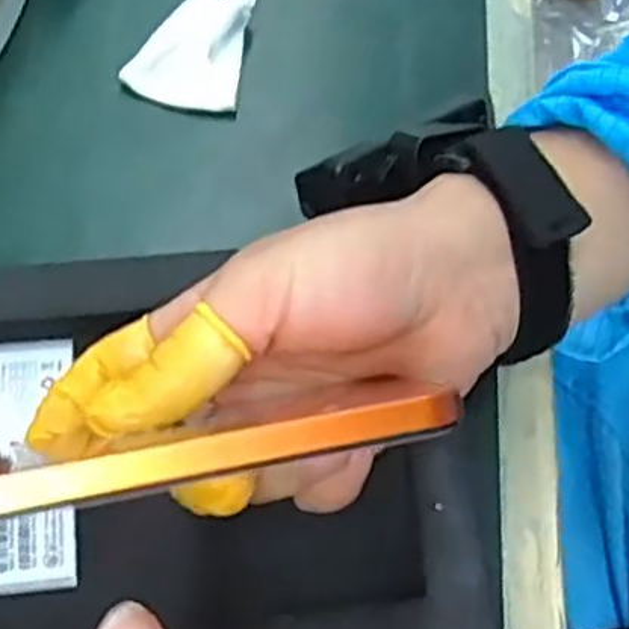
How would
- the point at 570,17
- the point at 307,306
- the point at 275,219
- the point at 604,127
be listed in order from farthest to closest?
the point at 570,17, the point at 275,219, the point at 604,127, the point at 307,306

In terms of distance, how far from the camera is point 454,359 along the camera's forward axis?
0.854 ft

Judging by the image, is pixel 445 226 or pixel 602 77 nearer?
pixel 445 226

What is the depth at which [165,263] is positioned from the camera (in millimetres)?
308

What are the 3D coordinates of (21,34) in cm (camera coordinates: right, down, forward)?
(-11.7, -11.2, 37.0)

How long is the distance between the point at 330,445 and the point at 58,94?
0.754ft

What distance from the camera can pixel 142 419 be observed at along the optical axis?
0.756ft

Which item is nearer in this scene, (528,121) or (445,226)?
(445,226)

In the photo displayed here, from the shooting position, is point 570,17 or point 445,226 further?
point 570,17

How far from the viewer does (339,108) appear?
0.36 meters

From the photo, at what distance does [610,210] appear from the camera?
0.925 feet

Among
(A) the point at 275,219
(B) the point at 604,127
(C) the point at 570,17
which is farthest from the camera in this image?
(C) the point at 570,17

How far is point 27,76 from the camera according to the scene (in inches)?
14.44

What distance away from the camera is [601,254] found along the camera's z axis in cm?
28.7

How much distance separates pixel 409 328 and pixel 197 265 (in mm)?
88

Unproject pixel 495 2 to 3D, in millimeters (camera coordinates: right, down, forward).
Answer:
(77, -133, 386)

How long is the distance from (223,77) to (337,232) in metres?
0.15

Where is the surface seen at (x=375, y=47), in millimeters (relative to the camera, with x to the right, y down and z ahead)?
(25, -108, 369)

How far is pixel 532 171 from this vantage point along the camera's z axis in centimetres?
26.5

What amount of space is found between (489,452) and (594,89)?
0.12 metres

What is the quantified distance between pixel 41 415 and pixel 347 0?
215mm

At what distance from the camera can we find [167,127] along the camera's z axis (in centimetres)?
36.9

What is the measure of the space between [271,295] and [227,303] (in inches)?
0.45
